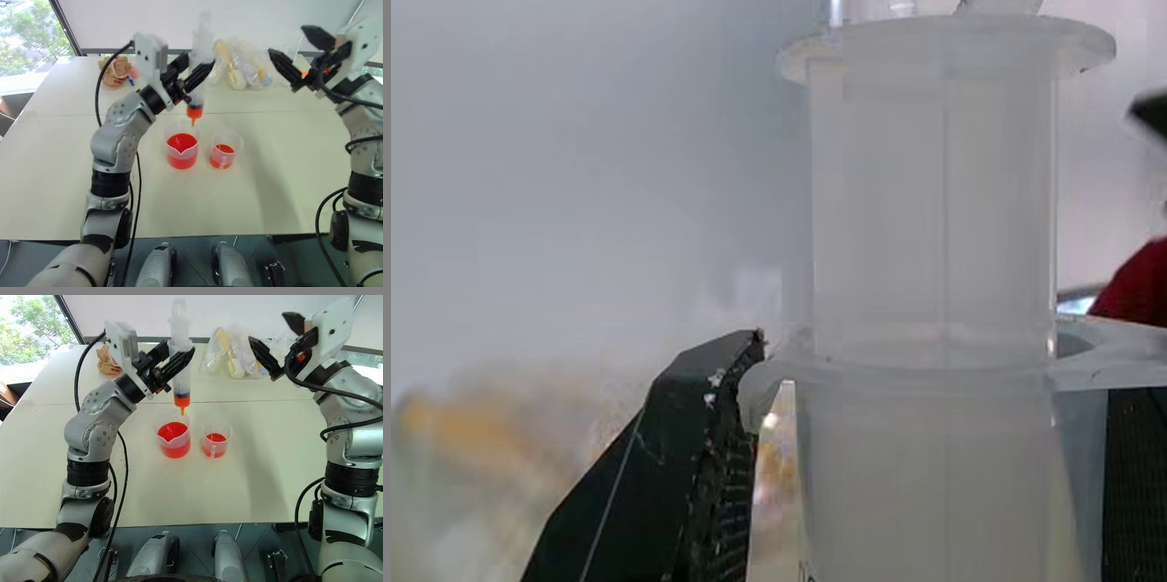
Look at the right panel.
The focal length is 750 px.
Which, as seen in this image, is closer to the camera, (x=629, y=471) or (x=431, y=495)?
(x=629, y=471)

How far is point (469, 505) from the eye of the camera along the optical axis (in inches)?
16.02

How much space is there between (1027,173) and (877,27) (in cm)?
2.2

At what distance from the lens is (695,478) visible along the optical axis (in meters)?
0.071

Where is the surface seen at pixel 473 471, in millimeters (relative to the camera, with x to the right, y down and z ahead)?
(-169, 101, 428)

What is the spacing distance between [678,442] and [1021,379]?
0.035m

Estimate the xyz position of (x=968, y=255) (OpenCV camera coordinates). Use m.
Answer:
(0.020, -0.004, 0.077)

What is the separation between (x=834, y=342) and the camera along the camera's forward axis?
0.084m

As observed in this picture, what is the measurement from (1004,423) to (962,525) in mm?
12

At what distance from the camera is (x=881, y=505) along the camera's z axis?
0.258 ft

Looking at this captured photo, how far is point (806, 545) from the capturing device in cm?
8.8

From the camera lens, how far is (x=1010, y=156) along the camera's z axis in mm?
76

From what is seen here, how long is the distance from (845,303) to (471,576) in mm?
366

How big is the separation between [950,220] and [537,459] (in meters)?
0.402

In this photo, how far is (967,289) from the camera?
3.04 inches

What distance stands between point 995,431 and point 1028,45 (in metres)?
0.039

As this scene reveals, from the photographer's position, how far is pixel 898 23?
74mm

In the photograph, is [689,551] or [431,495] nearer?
[689,551]

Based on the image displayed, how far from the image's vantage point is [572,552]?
6.4 cm

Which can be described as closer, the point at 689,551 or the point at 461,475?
the point at 689,551

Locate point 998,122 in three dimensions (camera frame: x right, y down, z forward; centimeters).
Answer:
(2.3, -1.7, 7.5)
